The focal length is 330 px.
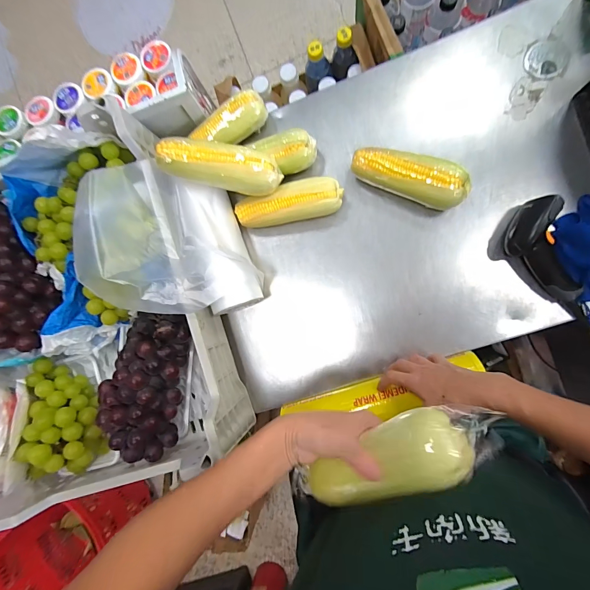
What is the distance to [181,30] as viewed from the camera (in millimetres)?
1533

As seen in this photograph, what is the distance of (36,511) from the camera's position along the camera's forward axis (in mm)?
492

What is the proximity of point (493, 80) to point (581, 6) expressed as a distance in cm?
16.2

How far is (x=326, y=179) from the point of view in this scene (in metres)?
0.53

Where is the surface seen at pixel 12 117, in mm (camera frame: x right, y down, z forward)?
(-496, -311, 583)

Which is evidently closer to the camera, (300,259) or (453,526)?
(453,526)

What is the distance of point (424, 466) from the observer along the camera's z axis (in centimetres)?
26.5

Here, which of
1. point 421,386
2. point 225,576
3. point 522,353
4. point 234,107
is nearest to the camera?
point 421,386

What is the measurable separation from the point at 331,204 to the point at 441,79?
0.28 metres

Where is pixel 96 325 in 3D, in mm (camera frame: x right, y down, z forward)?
(-319, 49, 533)

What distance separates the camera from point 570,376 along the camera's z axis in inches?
30.54

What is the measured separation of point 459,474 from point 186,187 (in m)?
0.50

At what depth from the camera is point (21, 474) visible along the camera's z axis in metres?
0.49

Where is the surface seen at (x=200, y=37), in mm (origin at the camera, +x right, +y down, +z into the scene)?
(-432, -1176, 1518)

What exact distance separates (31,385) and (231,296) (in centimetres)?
33.6

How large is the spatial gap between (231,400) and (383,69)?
0.60m

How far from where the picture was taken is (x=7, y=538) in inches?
46.43

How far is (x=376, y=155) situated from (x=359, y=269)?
0.18 meters

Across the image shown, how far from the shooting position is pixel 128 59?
555mm

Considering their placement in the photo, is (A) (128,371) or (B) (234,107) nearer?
(A) (128,371)

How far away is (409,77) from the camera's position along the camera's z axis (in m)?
0.55

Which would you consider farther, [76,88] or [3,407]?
[76,88]

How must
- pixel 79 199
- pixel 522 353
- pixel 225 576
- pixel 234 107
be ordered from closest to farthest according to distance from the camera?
pixel 79 199 < pixel 234 107 < pixel 522 353 < pixel 225 576
